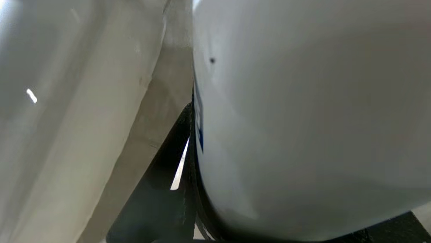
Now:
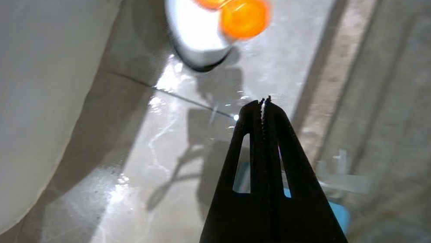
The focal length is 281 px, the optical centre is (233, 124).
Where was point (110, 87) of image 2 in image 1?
[137, 153]
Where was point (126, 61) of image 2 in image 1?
[151, 131]
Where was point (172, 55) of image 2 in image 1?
hidden
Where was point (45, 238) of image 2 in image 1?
out of view
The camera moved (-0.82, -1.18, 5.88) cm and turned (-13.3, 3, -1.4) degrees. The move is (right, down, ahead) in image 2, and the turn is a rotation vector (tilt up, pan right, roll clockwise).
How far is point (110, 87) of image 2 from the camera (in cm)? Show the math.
Same point in image 1: (137, 153)
Lens distortion: small
Corrected for the turn = (137, 153) rotated by (13.3, -3, 1.4) degrees = (120, 85)
Disparity in x = 120 - 110 = 10 px
Pixels from centre = 120 - 233 = -113 px
Depth = (focal length × move right - pixels from centre × move ahead) / disparity = (281 × (-0.82) - (-113) × 5.88) / 10 = (-230.42 - (-664.44)) / 10 = 434.02 / 10 = 43.4 cm
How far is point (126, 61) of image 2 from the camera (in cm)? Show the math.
Same point in image 1: (151, 131)
Lens distortion: small
Corrected for the turn = (151, 131) rotated by (13.3, -3, 1.4) degrees = (133, 62)
Disparity in x = 133 - 126 = 7 px, too small to triangulate
Depth ≈ 43.4 cm
